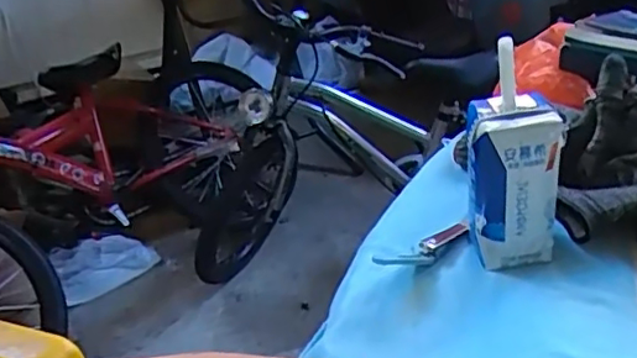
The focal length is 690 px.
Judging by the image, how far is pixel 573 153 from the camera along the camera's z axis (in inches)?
19.02

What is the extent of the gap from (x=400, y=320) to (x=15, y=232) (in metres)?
1.42

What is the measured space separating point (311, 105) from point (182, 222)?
2.243 feet

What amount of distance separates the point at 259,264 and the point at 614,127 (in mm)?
1495

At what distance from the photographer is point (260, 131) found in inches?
63.30

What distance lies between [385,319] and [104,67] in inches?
58.52

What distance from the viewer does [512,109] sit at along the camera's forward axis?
0.40 meters

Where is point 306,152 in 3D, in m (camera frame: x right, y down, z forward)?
(-0.042, -0.091, 2.376)

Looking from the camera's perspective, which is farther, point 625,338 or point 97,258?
point 97,258

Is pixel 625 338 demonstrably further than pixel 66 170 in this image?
No

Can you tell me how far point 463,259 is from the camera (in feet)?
1.48

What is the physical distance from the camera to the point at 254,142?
1.65 m

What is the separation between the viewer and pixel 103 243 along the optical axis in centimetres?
192.5

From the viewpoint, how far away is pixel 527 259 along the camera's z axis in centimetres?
43.3

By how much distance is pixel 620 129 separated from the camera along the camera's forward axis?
0.47m

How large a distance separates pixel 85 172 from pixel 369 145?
71.8cm

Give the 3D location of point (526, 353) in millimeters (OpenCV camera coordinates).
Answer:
(113, 95, 375)

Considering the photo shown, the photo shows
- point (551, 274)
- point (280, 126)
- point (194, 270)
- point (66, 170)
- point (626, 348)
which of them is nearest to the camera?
point (626, 348)

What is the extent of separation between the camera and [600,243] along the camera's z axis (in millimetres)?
450

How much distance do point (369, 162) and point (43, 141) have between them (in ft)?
2.98

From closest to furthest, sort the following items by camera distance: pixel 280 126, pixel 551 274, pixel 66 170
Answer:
pixel 551 274, pixel 280 126, pixel 66 170

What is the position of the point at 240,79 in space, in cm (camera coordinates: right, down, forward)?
(-24.1, -30.9, 215.6)

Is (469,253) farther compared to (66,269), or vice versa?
(66,269)
